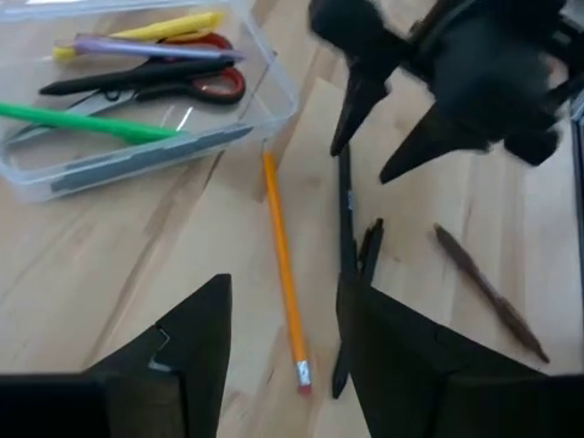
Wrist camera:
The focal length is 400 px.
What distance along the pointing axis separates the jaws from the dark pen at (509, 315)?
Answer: 0.185 m
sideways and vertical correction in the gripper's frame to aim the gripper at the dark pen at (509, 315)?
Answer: right 0.207 m / down 0.128 m
